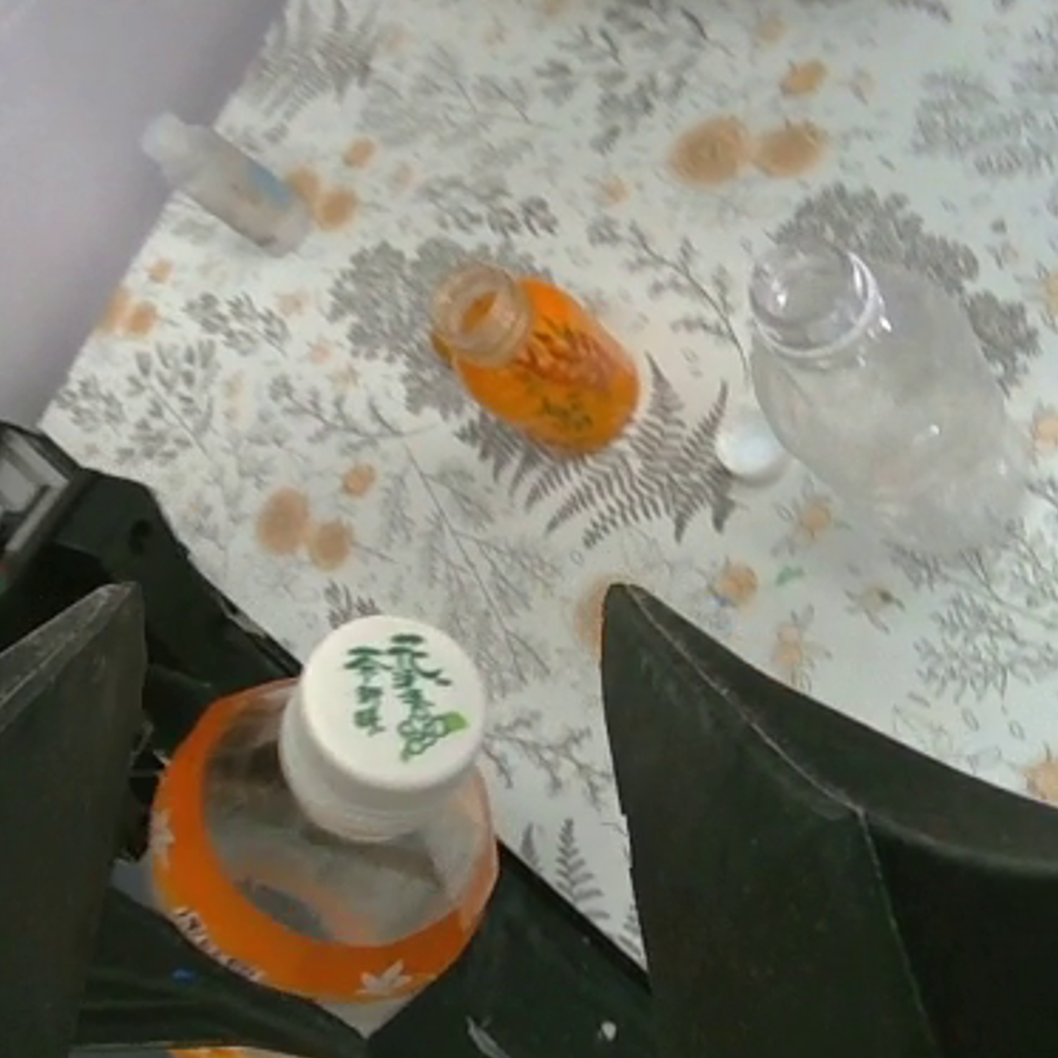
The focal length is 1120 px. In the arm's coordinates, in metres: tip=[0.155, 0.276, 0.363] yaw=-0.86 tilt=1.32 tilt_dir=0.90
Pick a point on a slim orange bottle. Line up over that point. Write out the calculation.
Slim orange bottle: pixel (534, 358)
Where the gripper would land: (919, 814)
Offset right in the image: about -0.106 m
Offset up in the image: about 0.185 m
Image right, in the arm's axes = (cos(yaw), sin(yaw)) = (cos(-0.86), sin(-0.86)) = (0.652, -0.758)
Image up, in the arm's axes = (-sin(yaw), cos(yaw)) = (0.758, 0.652)
Move = offset right * image right + offset up * image up = -0.106 * (0.652, -0.758) + 0.185 * (0.758, 0.652) = (0.071, 0.201) m
Target = tip + move = (0.155, 0.276) + (0.071, 0.201) = (0.226, 0.477) m
Distance to move = sqrt(0.071^2 + 0.201^2) = 0.213 m
Lined up before moving (within 0.02 m)? 0.213 >= 0.02, so no
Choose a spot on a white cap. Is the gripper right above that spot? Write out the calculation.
White cap: pixel (384, 727)
Where the gripper would land: (919, 814)
Offset right in the image: about -0.013 m
Offset up in the image: about -0.010 m, ignoring height (the point only appears above the landing spot because of the viewpoint)
Image right, in the arm's axes = (cos(yaw), sin(yaw)) = (cos(-0.86), sin(-0.86)) = (0.652, -0.758)
Image up, in the arm's axes = (-sin(yaw), cos(yaw)) = (0.758, 0.652)
Move = offset right * image right + offset up * image up = -0.013 * (0.652, -0.758) + (-0.010) * (0.758, 0.652) = (-0.016, 0.003) m
Target = tip + move = (0.155, 0.276) + (-0.016, 0.003) = (0.139, 0.279) m
Distance to move = sqrt((-0.016)^2 + 0.003^2) = 0.016 m
Lined up (within 0.02 m)? 0.016 < 0.02, so yes
